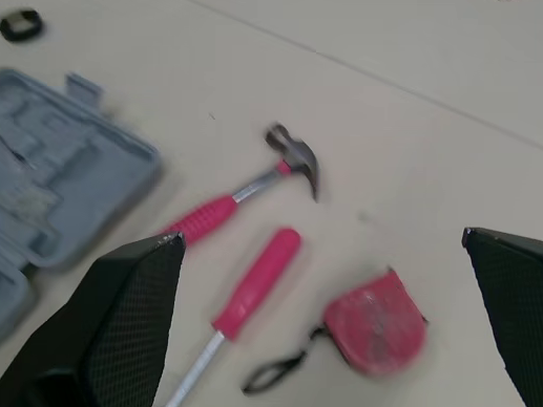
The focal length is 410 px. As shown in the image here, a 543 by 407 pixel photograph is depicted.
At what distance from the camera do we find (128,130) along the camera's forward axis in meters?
0.348

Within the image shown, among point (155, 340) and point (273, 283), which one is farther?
point (273, 283)

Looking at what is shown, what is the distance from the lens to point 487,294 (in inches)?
3.48

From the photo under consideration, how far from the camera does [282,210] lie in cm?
32.6

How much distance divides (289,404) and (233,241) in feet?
0.391

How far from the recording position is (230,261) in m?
0.304

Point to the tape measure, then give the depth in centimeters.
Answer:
(373,322), 26.5 centimeters

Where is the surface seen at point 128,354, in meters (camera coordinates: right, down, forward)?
(-0.024, 0.026, 0.070)

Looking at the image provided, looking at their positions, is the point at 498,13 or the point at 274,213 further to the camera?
the point at 498,13

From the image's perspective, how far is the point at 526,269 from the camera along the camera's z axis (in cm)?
7.4

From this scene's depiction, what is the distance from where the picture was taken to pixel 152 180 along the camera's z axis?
1.100 feet

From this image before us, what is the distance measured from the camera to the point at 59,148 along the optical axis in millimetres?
350

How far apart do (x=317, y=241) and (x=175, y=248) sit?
22.1 centimetres

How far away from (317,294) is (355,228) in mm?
61

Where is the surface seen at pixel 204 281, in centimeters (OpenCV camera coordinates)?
(-4.8, 5.6, 29.6)

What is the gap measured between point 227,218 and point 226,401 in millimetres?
127

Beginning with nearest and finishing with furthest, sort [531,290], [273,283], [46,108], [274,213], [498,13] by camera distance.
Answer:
1. [531,290]
2. [273,283]
3. [274,213]
4. [46,108]
5. [498,13]

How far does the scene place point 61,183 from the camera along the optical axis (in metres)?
0.334
